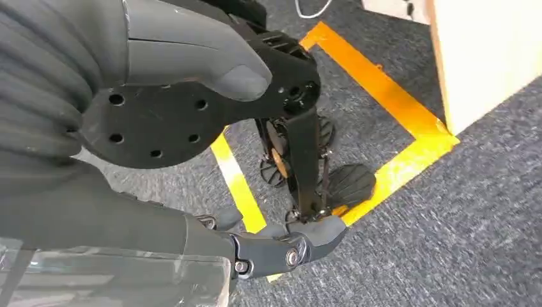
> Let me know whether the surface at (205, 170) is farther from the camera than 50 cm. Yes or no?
Yes.
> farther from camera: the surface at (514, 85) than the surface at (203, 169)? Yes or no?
No.
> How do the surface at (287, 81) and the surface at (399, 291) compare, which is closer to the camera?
The surface at (287, 81).
